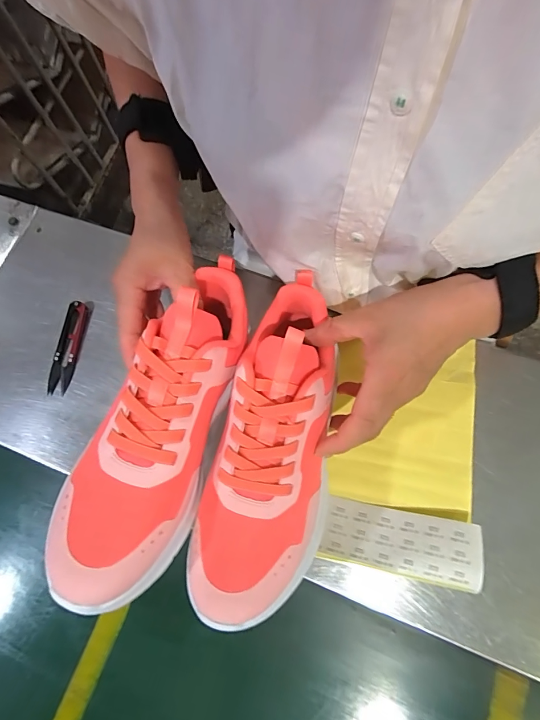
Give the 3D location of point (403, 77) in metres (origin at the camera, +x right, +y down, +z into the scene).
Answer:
(0.057, -0.121, 0.156)

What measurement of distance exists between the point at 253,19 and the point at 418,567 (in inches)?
14.77

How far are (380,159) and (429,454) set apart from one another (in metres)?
0.26

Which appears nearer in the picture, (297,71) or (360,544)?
(297,71)

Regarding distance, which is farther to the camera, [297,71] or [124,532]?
[124,532]

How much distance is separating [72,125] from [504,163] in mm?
1210

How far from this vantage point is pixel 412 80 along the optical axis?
6.08 inches

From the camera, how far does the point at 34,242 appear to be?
1.492 feet

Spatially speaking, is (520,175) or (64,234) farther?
(64,234)

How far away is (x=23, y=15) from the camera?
32.09 inches

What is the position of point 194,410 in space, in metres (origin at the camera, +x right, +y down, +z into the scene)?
(-0.051, 0.035, 0.248)

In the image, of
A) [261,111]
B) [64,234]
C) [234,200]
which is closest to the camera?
[261,111]

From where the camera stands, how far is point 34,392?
456 millimetres

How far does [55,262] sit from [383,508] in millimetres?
485

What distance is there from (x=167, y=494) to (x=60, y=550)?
6.8 cm

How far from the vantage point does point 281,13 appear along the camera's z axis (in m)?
0.16

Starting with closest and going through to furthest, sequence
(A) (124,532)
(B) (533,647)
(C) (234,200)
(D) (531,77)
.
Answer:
(D) (531,77)
(A) (124,532)
(C) (234,200)
(B) (533,647)

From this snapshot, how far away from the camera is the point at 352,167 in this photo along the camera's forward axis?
193 millimetres

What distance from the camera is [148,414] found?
9.50 inches

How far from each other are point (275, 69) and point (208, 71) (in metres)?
0.04

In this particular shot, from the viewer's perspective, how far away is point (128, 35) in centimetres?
24.8

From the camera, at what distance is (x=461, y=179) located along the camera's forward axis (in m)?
0.18

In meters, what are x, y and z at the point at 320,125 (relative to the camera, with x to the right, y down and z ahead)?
(0.025, -0.118, 0.184)
